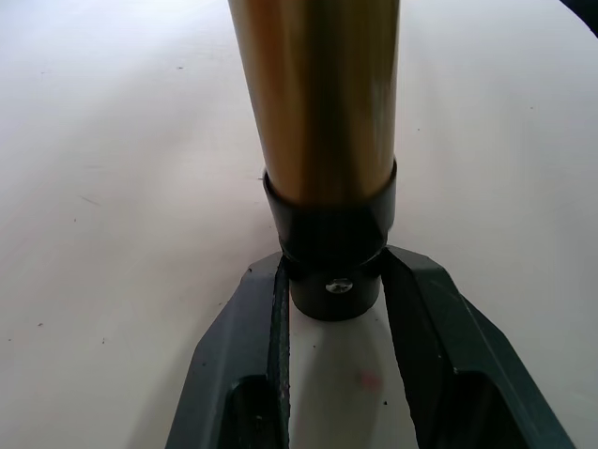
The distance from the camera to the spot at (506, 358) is 61 mm.
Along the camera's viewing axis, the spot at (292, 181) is 69 mm out.
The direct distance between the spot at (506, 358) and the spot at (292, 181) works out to 48 mm.
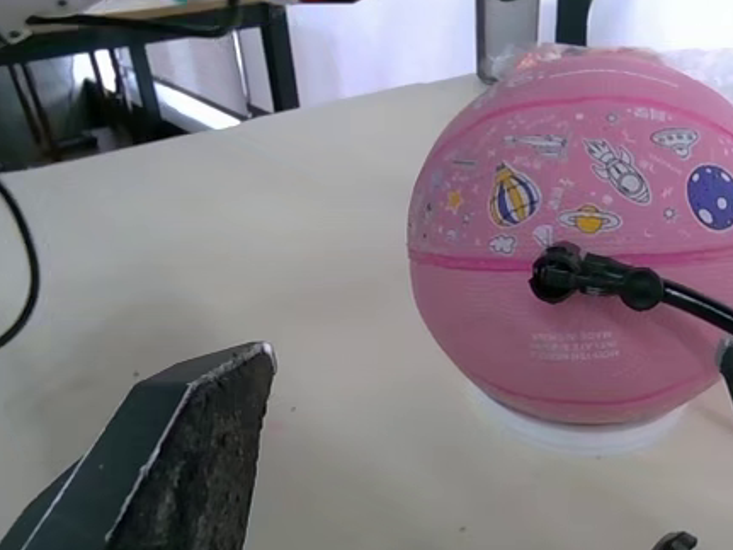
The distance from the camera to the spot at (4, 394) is 395 mm.
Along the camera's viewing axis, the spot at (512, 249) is 262 mm out.
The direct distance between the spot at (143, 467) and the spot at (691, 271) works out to 234 mm.
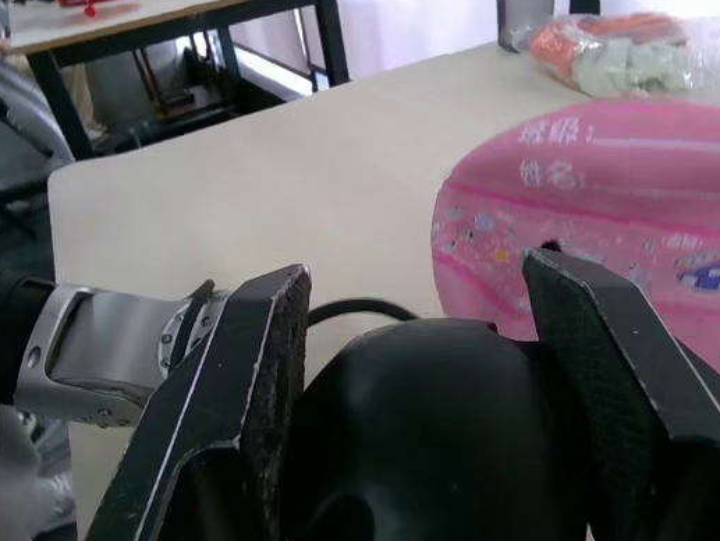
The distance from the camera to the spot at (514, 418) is 70 mm.
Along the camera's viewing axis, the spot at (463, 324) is 85 mm out.
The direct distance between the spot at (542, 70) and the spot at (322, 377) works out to 765 mm.
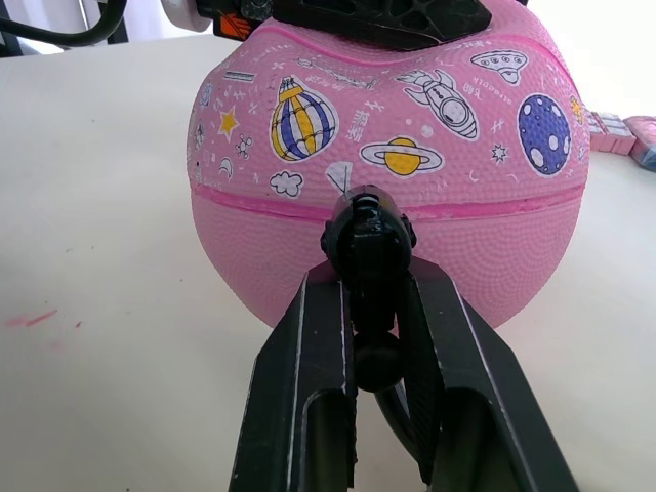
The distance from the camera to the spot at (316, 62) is 126 mm.
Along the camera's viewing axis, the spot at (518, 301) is 134 mm out.
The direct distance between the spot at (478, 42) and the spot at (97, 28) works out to 165 mm.
